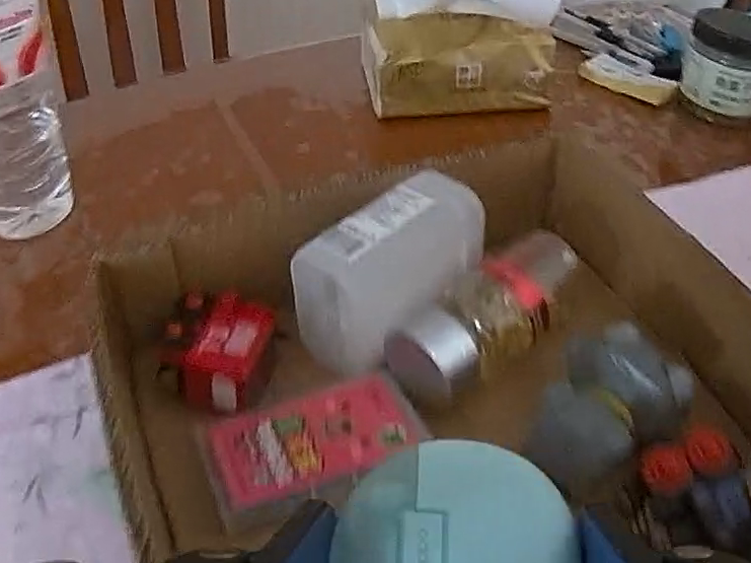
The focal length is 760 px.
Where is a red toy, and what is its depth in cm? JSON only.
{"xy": [216, 341], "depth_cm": 30.4}
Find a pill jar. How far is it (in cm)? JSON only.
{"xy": [729, 57], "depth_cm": 51.8}
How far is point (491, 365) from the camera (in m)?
0.32
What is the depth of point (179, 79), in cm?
56.0
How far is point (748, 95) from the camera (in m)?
0.54
